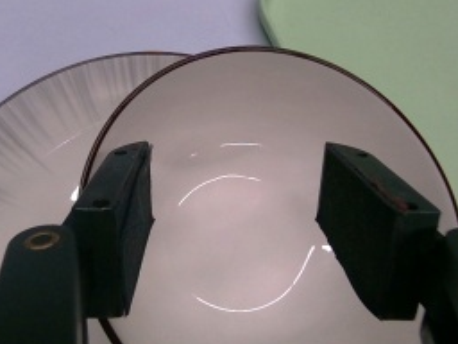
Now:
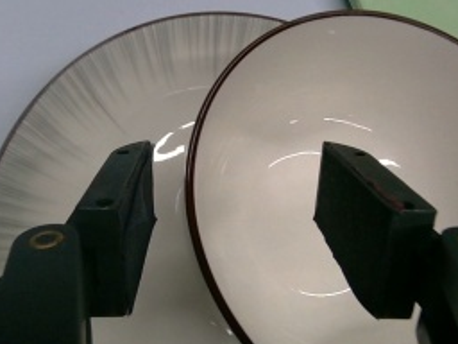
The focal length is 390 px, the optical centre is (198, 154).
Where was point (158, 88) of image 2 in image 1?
[81, 127]
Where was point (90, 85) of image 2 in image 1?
[10, 130]
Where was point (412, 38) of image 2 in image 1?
[294, 69]
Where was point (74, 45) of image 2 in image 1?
[0, 92]
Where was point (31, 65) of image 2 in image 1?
out of view
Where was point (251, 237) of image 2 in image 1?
[176, 263]
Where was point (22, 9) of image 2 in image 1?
out of view
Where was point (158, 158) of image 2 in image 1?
hidden
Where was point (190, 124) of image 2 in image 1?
hidden
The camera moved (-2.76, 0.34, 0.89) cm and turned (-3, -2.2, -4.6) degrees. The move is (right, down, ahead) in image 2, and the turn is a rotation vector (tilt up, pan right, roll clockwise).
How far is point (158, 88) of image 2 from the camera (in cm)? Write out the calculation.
Match in image 1: (81, 127)
Lens distortion: small
Without the rotation = (81, 127) rotated by (3, 2.2, 4.6) degrees = (100, 98)
Disparity in x = 100 - 158 = -58 px
Pixels from centre = 100 - 198 = -98 px
Depth = (focal length · move right - pixels from centre · move ahead) / disparity = (390 · (-2.76) - (-98) · 0.89) / (-58) = (-1076.4 - (-87.22)) / (-58) = -989.18 / (-58) = 17.1 cm
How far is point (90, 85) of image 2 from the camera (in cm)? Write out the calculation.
Match in image 1: (10, 130)
Lens distortion: small
Without the rotation = (10, 130) rotated by (3, 2.2, 4.6) degrees = (30, 96)
Disparity in x = 30 - 90 = -60 px
Pixels from centre = 30 - 198 = -168 px
Depth = (focal length · move right - pixels from centre · move ahead) / disparity = (390 · (-2.76) - (-168) · 0.89) / (-60) = (-1076.4 - (-149.52)) / (-60) = -926.88 / (-60) = 15.4 cm
